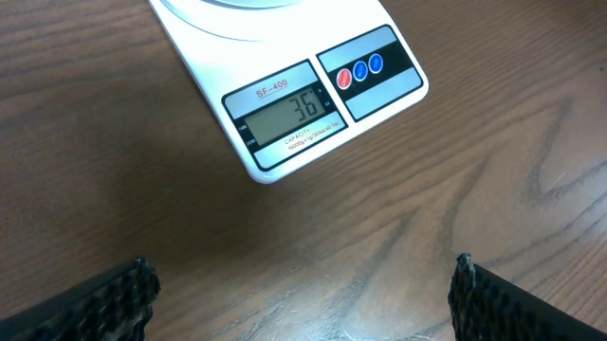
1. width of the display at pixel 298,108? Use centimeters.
2.1 cm
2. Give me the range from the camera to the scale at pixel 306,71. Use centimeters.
21.0 cm
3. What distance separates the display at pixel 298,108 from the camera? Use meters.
0.204 m
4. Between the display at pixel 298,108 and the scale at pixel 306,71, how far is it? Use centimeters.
2.8 cm
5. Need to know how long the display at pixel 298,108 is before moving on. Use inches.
2.0 in
